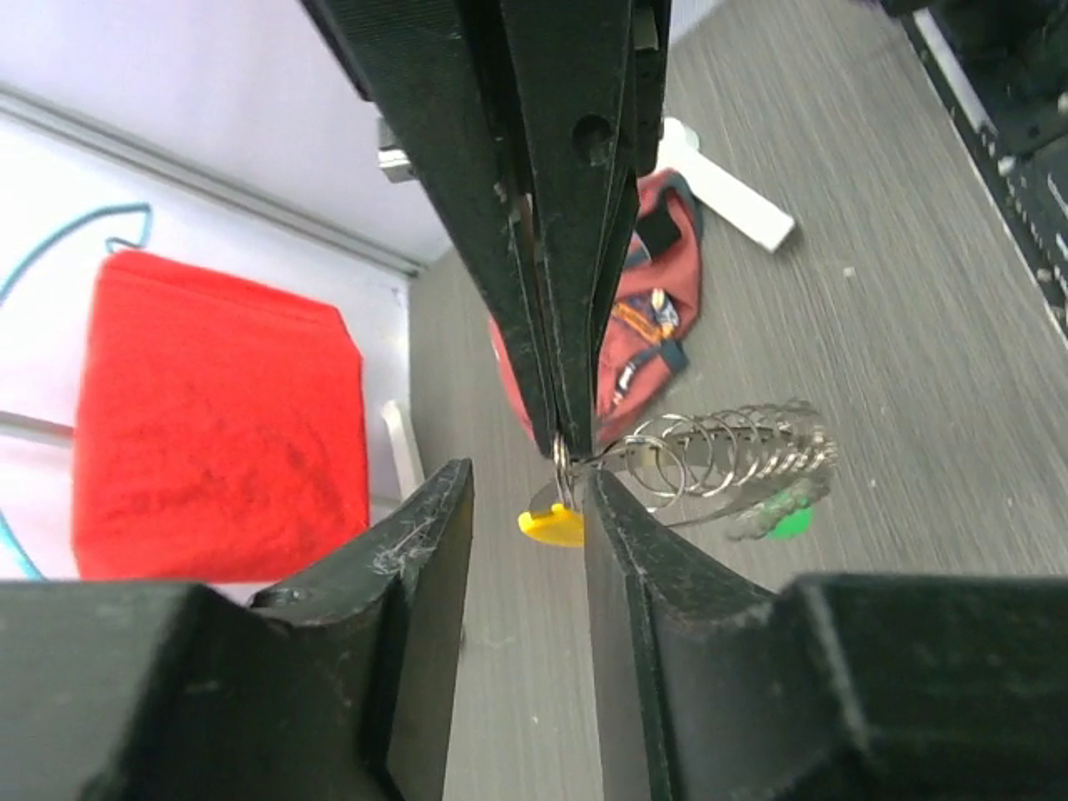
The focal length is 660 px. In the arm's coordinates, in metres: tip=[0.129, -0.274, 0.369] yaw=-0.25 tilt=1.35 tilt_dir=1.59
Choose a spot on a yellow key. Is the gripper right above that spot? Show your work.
Yellow key: at (564, 526)
Spot straight below the gripper: (1008, 573)
Error right in the picture: about -0.028 m
Error up in the picture: about -0.004 m
Picture right, in the arm's axes = (cos(yaw), sin(yaw)) = (cos(-0.25), sin(-0.25)) = (0.969, -0.247)
Picture up, in the arm's axes = (-sin(yaw), cos(yaw)) = (0.247, 0.969)
Move = error right * picture right + error up * picture up = -0.028 * (0.969, -0.247) + (-0.004) * (0.247, 0.969) = (-0.028, 0.003) m
Target = tip + move = (0.129, -0.274) + (-0.028, 0.003) = (0.101, -0.271) m
Distance to move = sqrt((-0.028)^2 + 0.003^2) = 0.028 m
Lined up (within 0.02 m)? 0.028 >= 0.02, so no
